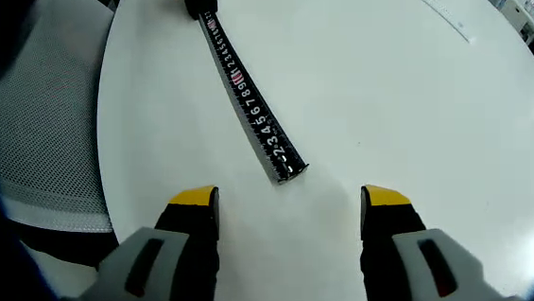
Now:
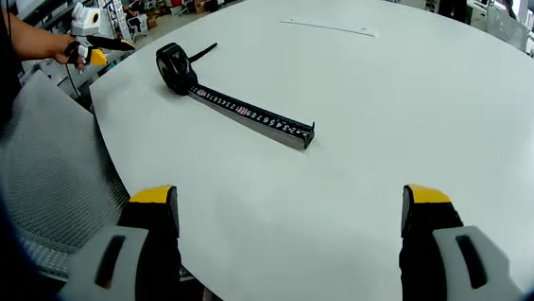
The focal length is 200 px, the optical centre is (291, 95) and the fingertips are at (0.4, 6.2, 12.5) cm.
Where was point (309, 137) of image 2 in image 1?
[297, 175]
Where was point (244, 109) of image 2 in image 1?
[240, 76]
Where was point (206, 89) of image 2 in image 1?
[217, 22]
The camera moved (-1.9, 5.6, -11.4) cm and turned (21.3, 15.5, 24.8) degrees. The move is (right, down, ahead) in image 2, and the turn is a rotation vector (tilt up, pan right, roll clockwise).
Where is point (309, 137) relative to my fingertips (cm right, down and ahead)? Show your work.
In image 1: (297, 175)
Lens distortion: small
Without the rotation = (297, 175) rotated by (-21.3, -15.5, -24.8) degrees = (299, 280)
Disparity in y = 280 - 137 = 143 px
Pixels from centre = 280 - 95 = 185 px
Depth = (focal length × move down - pixels from centre × move ahead) / disparity = (200 × 5.6 - 185 × (-11.4)) / 143 = (1120 - (-2109)) / 143 = 3229 / 143 = 22.6 cm
Right of the camera ≈ 2.1 cm
Down from the camera ≈ 4.9 cm
Offset = (right, down, depth) - fingertips = (2.1, 4.9, 22.6) - (0.4, 6.2, 12.5) = (1.7, -1.3, 10.1) cm
Would the fingertips close on that exact spot? no
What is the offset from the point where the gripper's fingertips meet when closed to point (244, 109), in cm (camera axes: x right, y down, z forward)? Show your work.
In image 1: (240, 76)
Lens distortion: small
Without the rotation = (240, 76) rotated by (-21.3, -15.5, -24.8) degrees = (186, 194)
Disparity in y = 194 - 109 = 85 px
Pixels from centre = 194 - 95 = 99 px
Depth = (focal length × move down - pixels from centre × move ahead) / disparity = (200 × 5.6 - 99 × (-11.4)) / 85 = (1120 - (-1128.6)) / 85 = 2248.6 / 85 = 26.5 cm
Right of the camera ≈ -6.4 cm
Down from the camera ≈ 1.9 cm
Offset = (right, down, depth) - fingertips = (-6.4, 1.9, 26.5) - (0.4, 6.2, 12.5) = (-6.8, -4.3, 14.0) cm
Would the fingertips close on that exact spot? no
